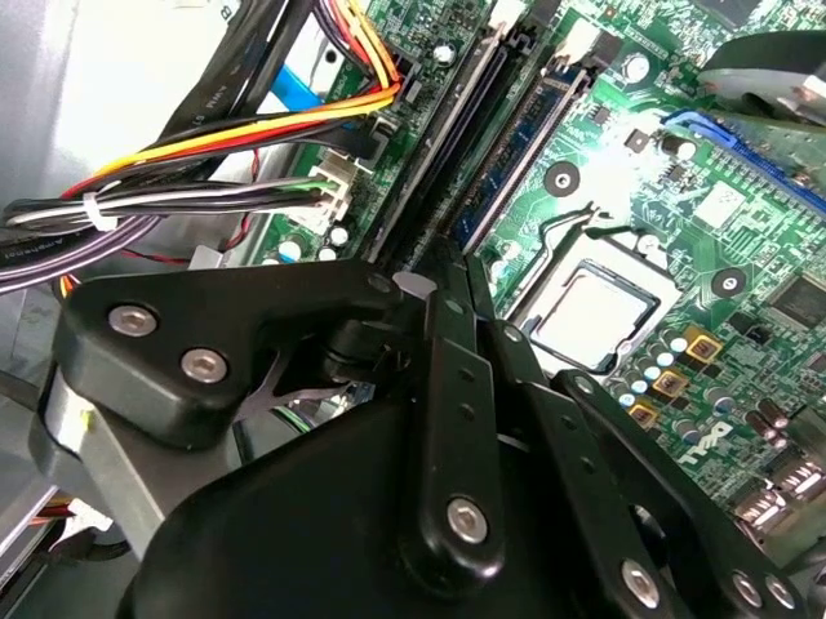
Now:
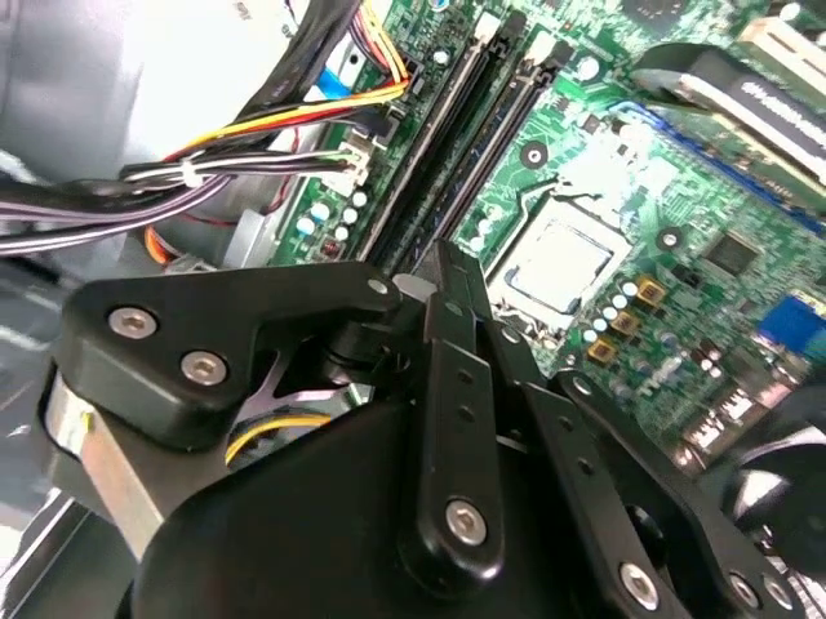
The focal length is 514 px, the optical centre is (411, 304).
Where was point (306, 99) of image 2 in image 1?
[260, 112]
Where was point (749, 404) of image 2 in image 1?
[817, 478]
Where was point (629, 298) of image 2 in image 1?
[676, 354]
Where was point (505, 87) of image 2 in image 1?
[527, 92]
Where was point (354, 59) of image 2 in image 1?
[331, 57]
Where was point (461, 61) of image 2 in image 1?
[470, 58]
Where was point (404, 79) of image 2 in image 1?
[394, 82]
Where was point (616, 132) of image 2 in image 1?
[669, 150]
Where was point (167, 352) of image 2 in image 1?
on the gripper
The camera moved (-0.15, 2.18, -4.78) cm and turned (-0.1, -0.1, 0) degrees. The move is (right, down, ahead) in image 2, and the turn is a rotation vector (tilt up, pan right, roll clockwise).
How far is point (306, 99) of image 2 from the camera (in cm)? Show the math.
In image 1: (260, 112)
Lens distortion: small
Without the rotation = (260, 112) rotated by (0.1, 0.1, 0) degrees = (261, 111)
Shift in x = 261 − 306 = -45 px
Pixels from centre = 261 − 411 = -150 px
Depth = (focal length × move right − pixels from centre × move ahead) / shift = (514 × (-0.15) − (-150) × (-4.78)) / (-45) = (-77.1 − 717) / (-45) = -794.1 / (-45) = 17.6 cm
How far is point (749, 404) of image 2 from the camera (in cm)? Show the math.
In image 1: (817, 478)
Lens distortion: small
Without the rotation = (817, 478) rotated by (0.1, 0.1, 0) degrees = (818, 477)
Shift in y = 477 − 404 = 73 px
Pixels from centre = 477 − 304 = 173 px
Depth = (focal length × move down − pixels from centre × move ahead) / shift = (514 × 2.18 − 173 × (-4.78)) / 73 = (1120.52 − (-826.94)) / 73 = 1947.46 / 73 = 26.7 cm
